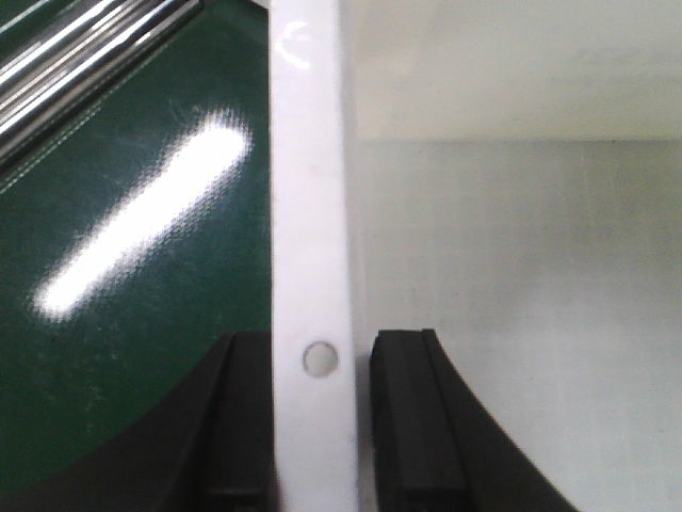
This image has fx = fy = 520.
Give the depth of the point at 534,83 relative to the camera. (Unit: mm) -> 261 mm.
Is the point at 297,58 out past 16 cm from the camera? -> Nope.
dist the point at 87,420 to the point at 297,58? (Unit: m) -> 0.277 m.
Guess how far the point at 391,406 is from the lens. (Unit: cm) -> 8.4 cm.
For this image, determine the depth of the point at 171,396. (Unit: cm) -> 8.6 cm.
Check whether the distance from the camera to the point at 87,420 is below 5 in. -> Nope.
